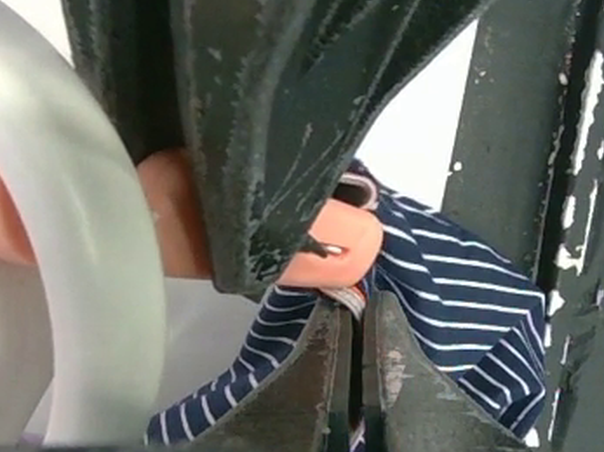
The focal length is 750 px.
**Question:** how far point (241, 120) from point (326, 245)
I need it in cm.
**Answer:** 5.2 centimeters

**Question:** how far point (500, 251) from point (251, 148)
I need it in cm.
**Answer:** 21.7 centimeters

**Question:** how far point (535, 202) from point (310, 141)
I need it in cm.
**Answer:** 20.9 centimeters

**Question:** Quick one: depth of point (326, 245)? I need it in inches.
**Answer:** 4.5 inches

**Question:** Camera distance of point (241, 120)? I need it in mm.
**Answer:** 66 millimeters

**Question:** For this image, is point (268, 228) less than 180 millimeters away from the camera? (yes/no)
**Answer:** yes

